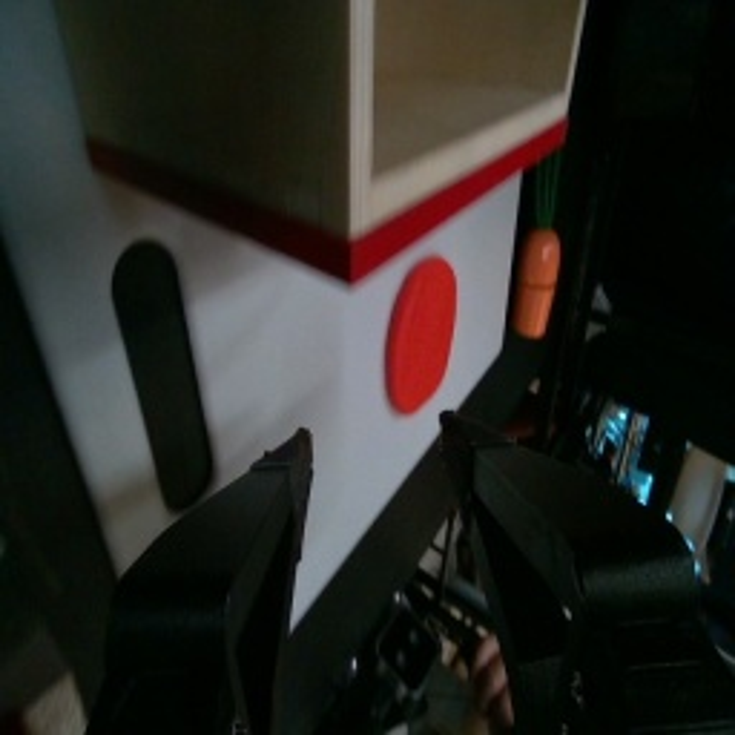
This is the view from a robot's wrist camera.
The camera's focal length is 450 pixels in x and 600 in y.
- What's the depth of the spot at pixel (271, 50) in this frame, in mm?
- 67 mm or so.
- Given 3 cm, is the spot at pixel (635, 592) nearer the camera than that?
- Nope
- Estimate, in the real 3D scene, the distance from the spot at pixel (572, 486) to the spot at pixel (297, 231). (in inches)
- Estimated: 2.6 in.
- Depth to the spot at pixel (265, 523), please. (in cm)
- The depth is 9.2 cm.
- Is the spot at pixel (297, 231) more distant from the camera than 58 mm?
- Yep
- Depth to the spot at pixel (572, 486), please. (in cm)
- 9.1 cm, roughly.
